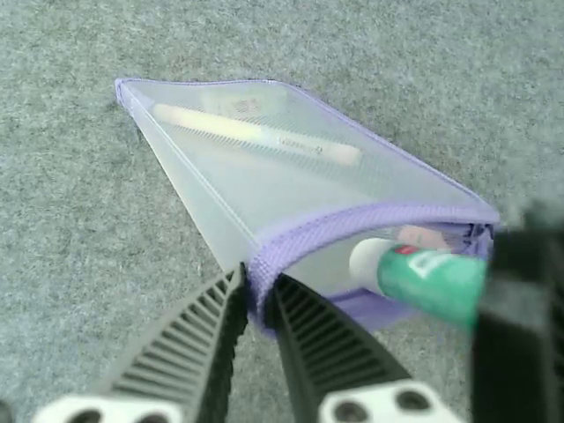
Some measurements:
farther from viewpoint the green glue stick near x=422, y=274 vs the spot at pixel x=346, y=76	the spot at pixel x=346, y=76
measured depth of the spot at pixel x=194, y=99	10.4 inches
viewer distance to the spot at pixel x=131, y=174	11.0 inches
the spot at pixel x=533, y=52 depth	14.7 inches
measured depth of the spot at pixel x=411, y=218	5.6 inches
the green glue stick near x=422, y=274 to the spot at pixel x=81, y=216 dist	9.1 inches
